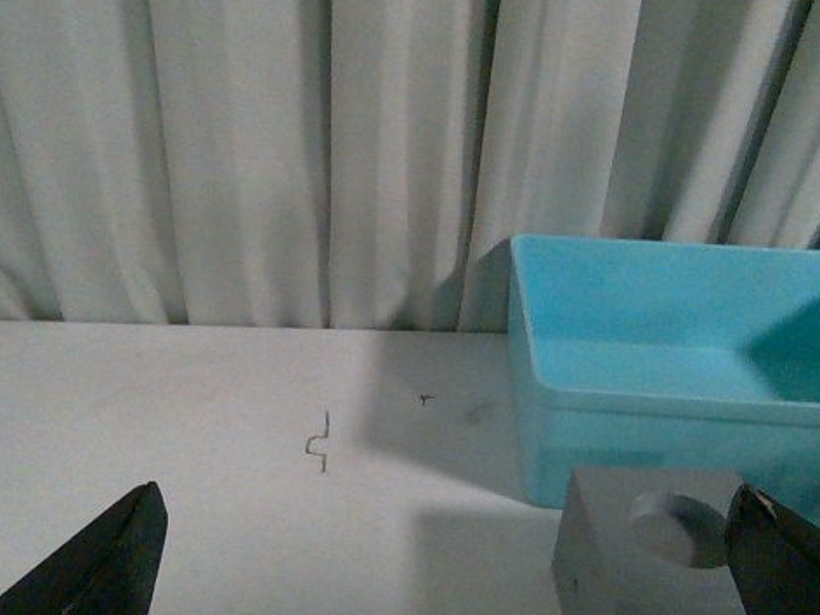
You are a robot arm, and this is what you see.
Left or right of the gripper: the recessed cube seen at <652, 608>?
Right, that's it.
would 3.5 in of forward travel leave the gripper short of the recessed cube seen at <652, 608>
yep
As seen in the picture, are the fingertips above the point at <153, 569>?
Yep.
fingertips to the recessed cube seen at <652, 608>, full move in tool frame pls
Move 4.6 in to the right, 7.2 in down and 5.0 in forward.
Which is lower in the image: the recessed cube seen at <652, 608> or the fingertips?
The recessed cube seen at <652, 608> is lower in the image.
